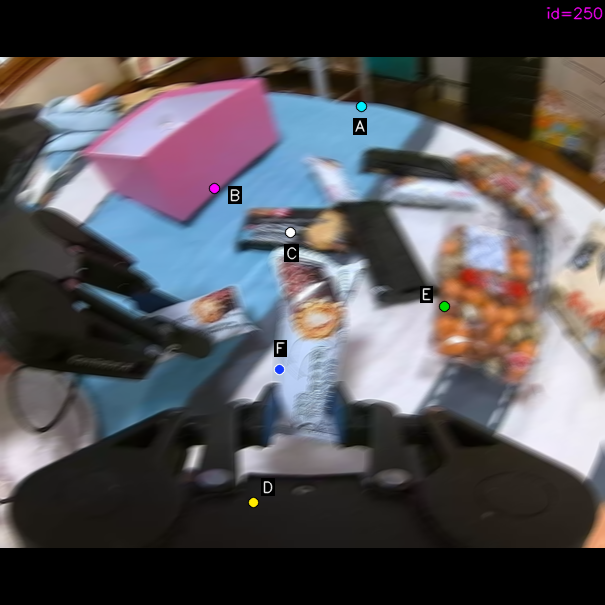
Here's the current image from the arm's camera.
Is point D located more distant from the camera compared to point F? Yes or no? No
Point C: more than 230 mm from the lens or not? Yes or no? Yes
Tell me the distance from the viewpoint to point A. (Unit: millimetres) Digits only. 449
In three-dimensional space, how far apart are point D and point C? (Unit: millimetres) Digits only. 274
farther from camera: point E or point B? point B
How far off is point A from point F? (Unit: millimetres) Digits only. 514
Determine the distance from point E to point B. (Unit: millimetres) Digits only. 315
